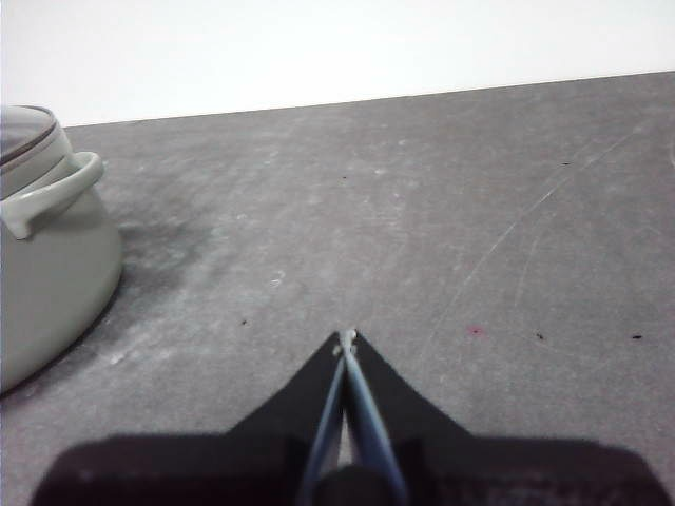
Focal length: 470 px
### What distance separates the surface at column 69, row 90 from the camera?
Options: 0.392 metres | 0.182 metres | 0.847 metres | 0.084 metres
0.847 metres

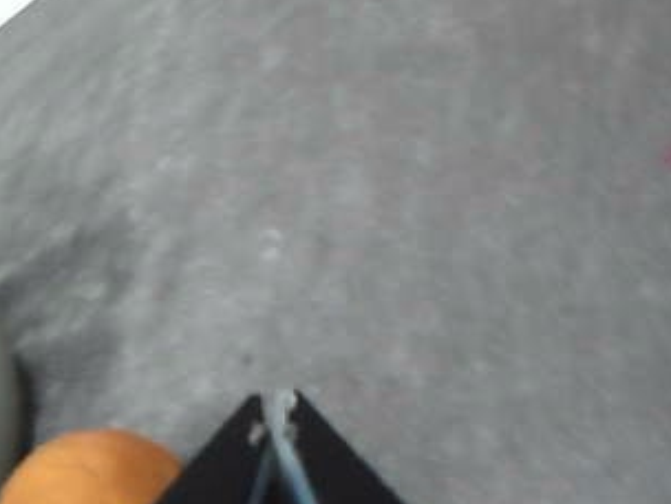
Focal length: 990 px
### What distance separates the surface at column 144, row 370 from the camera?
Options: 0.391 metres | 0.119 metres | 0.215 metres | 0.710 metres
0.391 metres

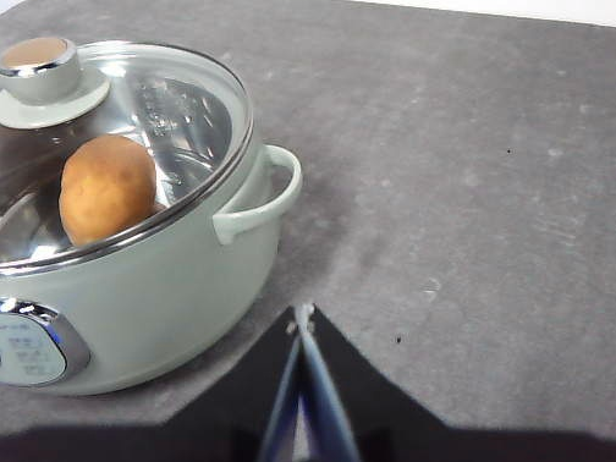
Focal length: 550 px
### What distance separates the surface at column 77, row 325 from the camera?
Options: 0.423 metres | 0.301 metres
0.301 metres

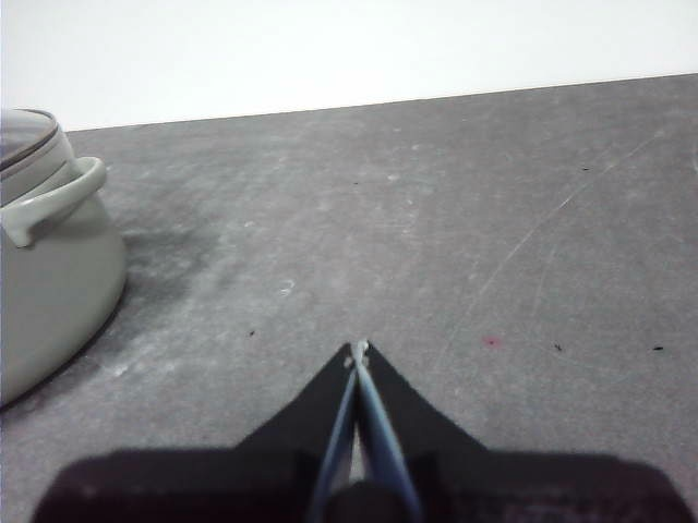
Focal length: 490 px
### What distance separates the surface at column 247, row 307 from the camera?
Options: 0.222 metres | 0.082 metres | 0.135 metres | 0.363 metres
0.363 metres

